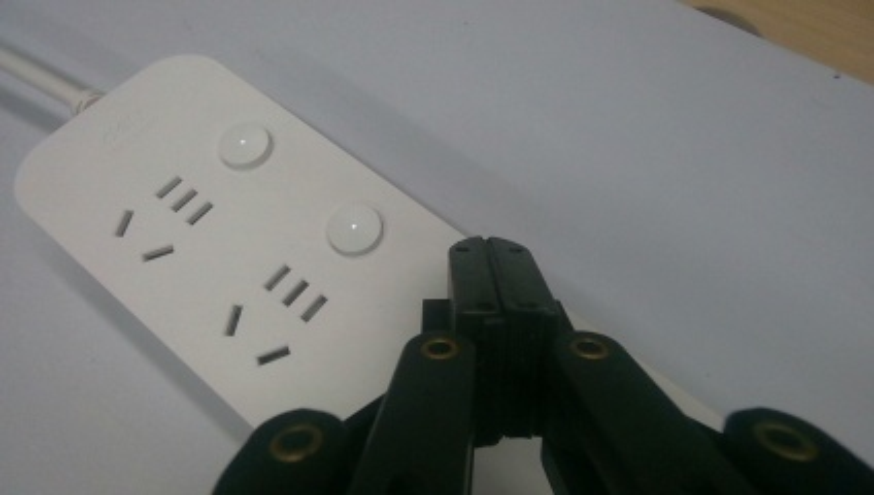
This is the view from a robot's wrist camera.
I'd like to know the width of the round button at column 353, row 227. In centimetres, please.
Approx. 1.4 centimetres
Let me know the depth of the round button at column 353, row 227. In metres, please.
Approx. 0.116 metres
